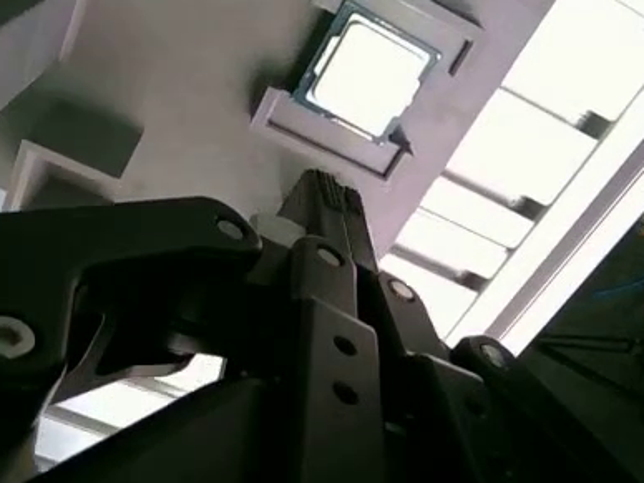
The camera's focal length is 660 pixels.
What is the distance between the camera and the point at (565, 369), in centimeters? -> About 141.1 centimeters from the camera.
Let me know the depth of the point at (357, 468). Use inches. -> The camera is 2.9 inches from the point at (357, 468).
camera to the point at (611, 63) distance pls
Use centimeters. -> 24.4 centimeters.
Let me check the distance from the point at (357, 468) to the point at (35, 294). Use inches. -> It comes to 1.7 inches.
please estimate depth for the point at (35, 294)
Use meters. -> Roughly 0.079 meters from the viewpoint.
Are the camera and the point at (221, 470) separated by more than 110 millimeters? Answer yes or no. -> No.
